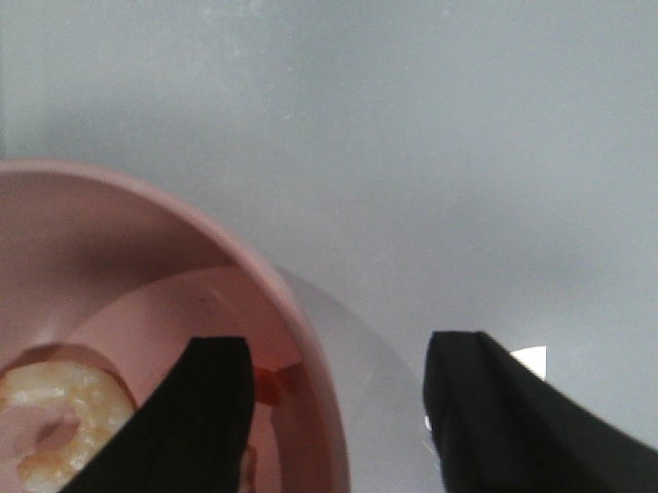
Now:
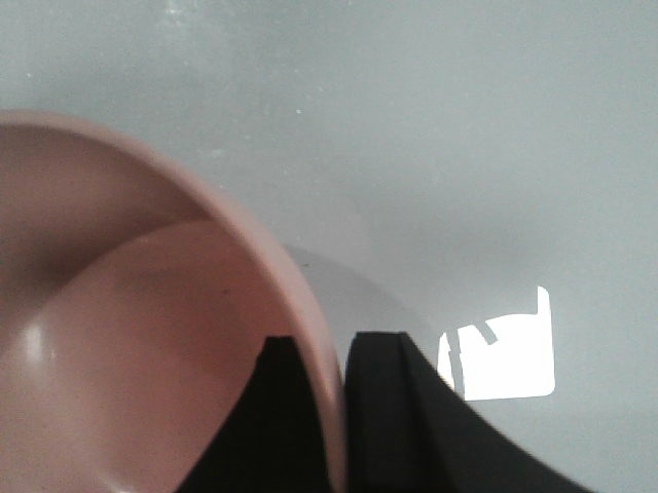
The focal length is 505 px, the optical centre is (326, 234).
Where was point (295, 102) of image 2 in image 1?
[304, 169]
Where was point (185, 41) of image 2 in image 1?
[199, 92]
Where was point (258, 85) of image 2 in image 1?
[268, 147]
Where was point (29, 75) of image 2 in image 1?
[35, 104]
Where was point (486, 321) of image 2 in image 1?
hidden
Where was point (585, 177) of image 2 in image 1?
[597, 291]
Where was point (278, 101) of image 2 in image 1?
[286, 165]
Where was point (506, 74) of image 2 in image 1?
[526, 172]
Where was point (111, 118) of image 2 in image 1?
[113, 159]
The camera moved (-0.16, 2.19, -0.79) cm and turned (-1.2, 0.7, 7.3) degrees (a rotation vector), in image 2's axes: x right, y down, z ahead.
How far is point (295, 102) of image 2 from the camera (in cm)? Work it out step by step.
Same point in image 1: (304, 169)
Lens distortion: small
Without the rotation = (304, 169) rotated by (1.2, -0.7, -7.3) degrees = (289, 162)
Parallax in y = 162 - 102 = 60 px
Pixels from centre = 162 - 234 = -72 px
Depth = (focal length × move down - pixels from centre × move ahead) / parallax = (505 × 2.19 - (-72) × (-0.79)) / 60 = (1105.95 - 56.88) / 60 = 1049.07 / 60 = 17.5 cm
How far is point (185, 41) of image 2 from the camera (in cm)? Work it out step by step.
Same point in image 1: (199, 92)
Lens distortion: small
Without the rotation = (199, 92) rotated by (1.2, -0.7, -7.3) degrees = (174, 98)
Parallax in y = 98 - 41 = 57 px
Pixels from centre = 98 - 234 = -136 px
Depth = (focal length × move down - pixels from centre × move ahead) / parallax = (505 × 2.19 - (-136) × (-0.79)) / 57 = (1105.95 - 107.44) / 57 = 998.51 / 57 = 17.5 cm
